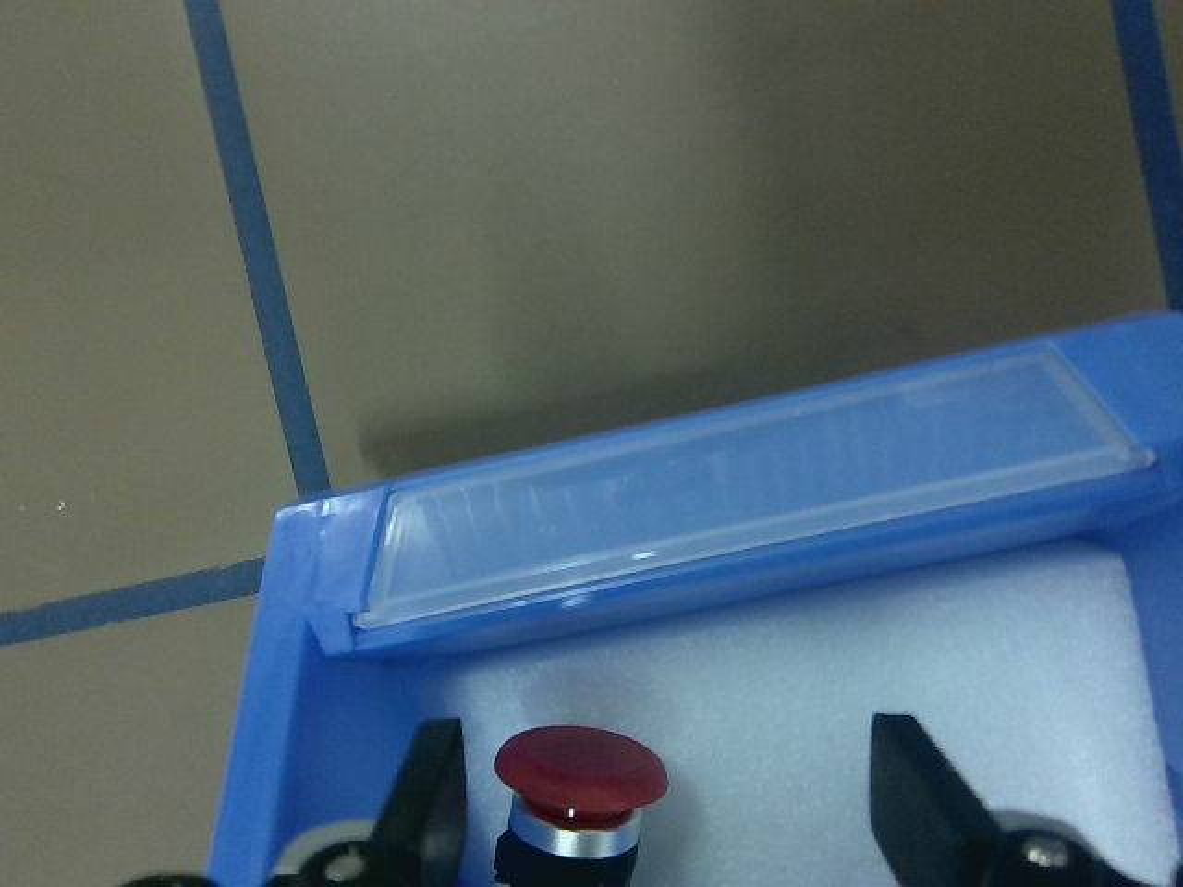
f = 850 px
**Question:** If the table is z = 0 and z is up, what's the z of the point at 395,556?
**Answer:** The point at 395,556 is 6.0 centimeters above the table.

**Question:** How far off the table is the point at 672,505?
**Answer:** Measured up from the table, the point at 672,505 is at 6.0 centimeters.

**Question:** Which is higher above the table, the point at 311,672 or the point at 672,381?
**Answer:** Of the point at 311,672 and the point at 672,381, the point at 311,672 is higher.

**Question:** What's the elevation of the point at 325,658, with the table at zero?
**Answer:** Relative to the table, the height of the point at 325,658 is 6.6 centimeters.

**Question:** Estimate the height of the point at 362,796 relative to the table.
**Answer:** Measured up from the table, the point at 362,796 is at 6.3 centimeters.

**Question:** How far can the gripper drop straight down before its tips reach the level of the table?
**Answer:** The fingertips are 7.8 centimeters off the table.

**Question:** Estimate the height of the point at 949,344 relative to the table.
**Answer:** The point at 949,344 is 0.0 centimeters above the table.

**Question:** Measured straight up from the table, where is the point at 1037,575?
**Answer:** The point at 1037,575 is 2.6 centimeters above the table.

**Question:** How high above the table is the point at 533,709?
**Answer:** Measured up from the table, the point at 533,709 is at 2.7 centimeters.

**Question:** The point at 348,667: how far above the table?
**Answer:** Relative to the table, the height of the point at 348,667 is 5.9 centimeters.

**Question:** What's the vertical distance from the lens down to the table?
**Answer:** The lens's height over the table is 23.4 centimeters.

